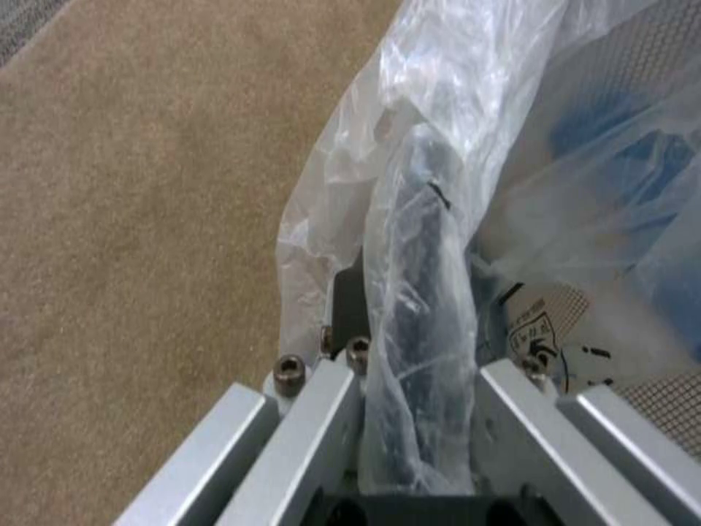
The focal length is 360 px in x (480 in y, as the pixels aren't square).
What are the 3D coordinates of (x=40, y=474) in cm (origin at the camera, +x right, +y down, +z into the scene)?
(-25.5, 12.9, 29.0)

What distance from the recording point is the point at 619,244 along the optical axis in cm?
20.0

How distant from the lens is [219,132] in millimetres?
425

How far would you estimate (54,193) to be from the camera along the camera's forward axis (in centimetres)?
35.5

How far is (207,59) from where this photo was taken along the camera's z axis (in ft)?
1.475

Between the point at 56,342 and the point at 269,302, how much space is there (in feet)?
0.632

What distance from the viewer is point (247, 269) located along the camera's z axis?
0.386 meters

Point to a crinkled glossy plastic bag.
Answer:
(416, 240)

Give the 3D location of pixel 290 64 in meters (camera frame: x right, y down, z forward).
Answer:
(-0.082, -0.206, 0.483)

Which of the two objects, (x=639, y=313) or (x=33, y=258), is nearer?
(x=639, y=313)

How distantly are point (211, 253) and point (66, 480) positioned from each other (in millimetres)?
190

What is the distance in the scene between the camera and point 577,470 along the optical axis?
0.206ft

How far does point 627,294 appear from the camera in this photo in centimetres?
20.5

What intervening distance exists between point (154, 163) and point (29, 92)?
0.139 m

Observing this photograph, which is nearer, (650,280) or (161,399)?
(650,280)

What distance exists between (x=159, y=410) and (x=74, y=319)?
0.337 feet

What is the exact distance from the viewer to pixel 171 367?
0.338m

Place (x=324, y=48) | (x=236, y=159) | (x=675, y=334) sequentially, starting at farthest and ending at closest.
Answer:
(x=324, y=48) > (x=236, y=159) > (x=675, y=334)
